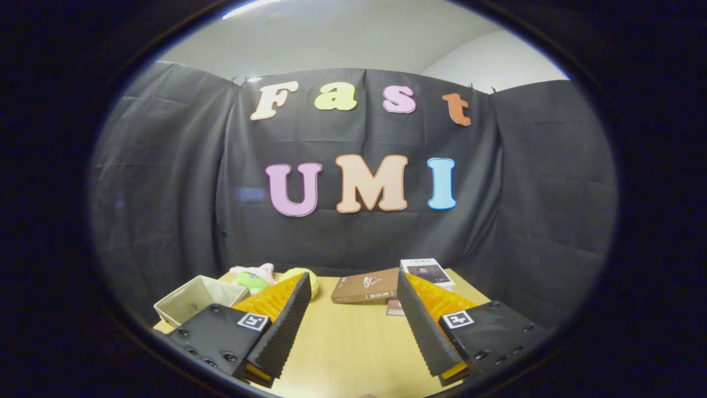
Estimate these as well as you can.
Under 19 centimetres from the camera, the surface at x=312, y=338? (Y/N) N.
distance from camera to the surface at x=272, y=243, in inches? Roughly 35.4 inches.
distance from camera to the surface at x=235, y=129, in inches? The depth is 32.9 inches.
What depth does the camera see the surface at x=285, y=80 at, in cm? 85.6 centimetres, roughly.
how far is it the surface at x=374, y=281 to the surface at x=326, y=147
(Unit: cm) Roughly 75.0 centimetres.
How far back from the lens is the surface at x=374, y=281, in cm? The camera is 60.0 centimetres from the surface at x=374, y=281.
